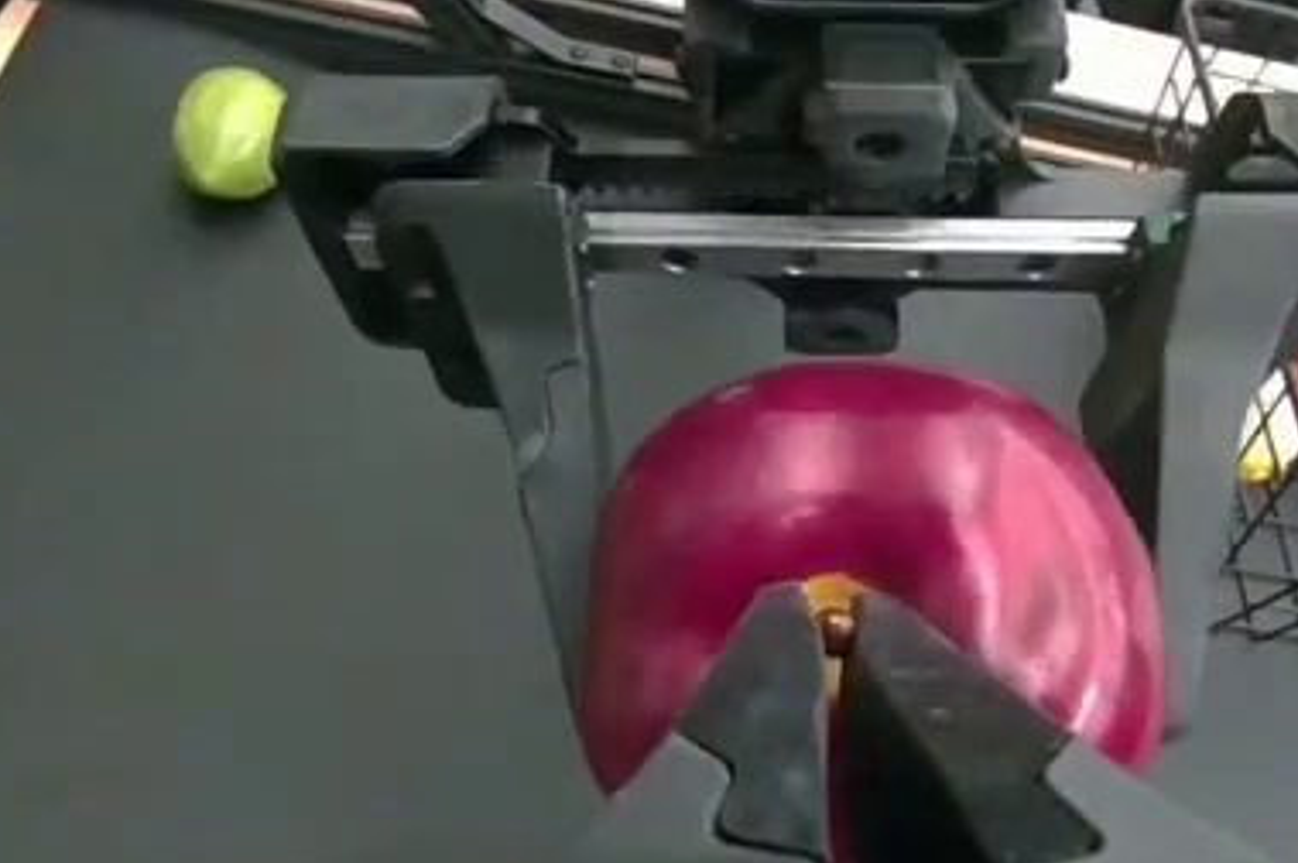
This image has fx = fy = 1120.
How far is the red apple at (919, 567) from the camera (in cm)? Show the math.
Physical size ~ 5.9 cm
Edges: (594, 582), (1145, 557)
Size in the image = sqrt((1145 - 594)**2 + (582 - 557)**2) = 552 px
Depth = focal length * physical size / size in the image = 1120 * 5.9 / 552 = 12.0 cm
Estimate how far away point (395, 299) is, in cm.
17.6
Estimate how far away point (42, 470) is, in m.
0.384
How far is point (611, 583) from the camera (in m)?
0.119
